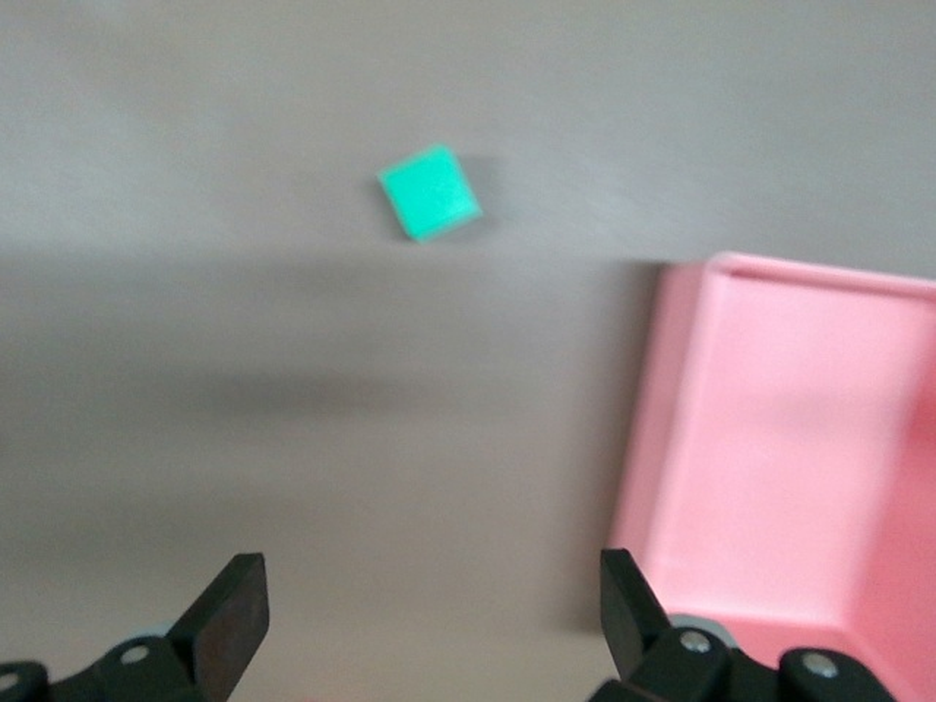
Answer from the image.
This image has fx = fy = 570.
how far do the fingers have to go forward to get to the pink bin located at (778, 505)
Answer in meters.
0.309 meters
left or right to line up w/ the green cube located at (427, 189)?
left
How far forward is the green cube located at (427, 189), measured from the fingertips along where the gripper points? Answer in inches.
9.2 inches
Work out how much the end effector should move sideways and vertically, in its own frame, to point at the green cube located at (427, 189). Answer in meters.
0.016 meters to the left, 0.144 meters up
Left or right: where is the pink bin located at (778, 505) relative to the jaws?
right
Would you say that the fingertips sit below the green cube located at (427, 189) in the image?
yes
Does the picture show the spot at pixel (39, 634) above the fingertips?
no
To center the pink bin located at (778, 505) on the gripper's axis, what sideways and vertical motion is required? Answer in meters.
0.280 meters to the right, 0.109 meters down
